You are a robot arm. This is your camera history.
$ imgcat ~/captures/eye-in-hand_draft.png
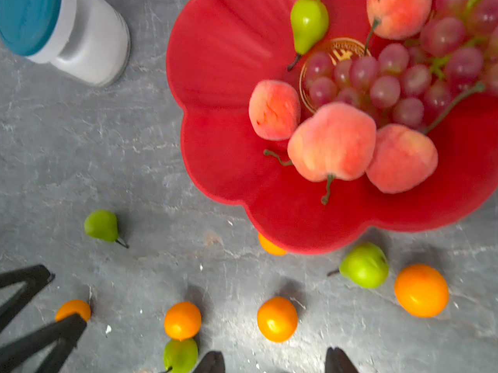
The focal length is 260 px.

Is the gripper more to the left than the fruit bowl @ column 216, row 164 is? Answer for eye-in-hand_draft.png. no
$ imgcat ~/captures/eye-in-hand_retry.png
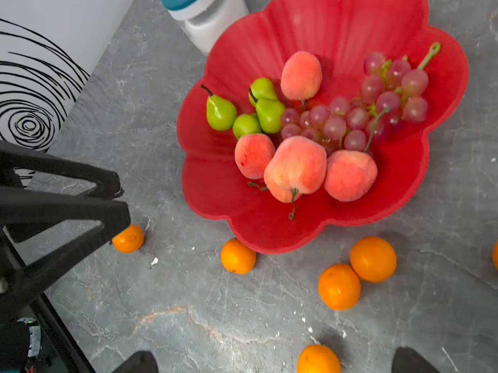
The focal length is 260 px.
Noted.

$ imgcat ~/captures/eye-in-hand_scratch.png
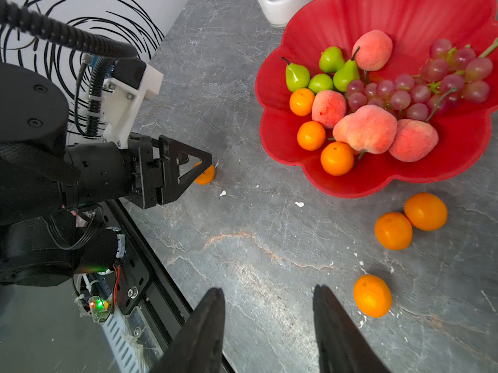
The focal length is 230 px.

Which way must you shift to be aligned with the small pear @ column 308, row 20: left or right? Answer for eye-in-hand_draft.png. right
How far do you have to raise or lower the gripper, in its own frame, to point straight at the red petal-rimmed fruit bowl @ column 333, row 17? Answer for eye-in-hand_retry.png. up 13 cm
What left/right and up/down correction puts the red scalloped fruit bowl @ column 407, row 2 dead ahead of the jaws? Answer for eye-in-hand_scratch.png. right 16 cm, up 13 cm
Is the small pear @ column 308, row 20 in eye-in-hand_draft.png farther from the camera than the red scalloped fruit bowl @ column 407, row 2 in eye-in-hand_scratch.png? no
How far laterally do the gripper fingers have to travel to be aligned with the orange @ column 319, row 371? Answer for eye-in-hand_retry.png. right 3 cm
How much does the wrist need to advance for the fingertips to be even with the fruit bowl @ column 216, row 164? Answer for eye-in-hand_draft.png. ~14 cm
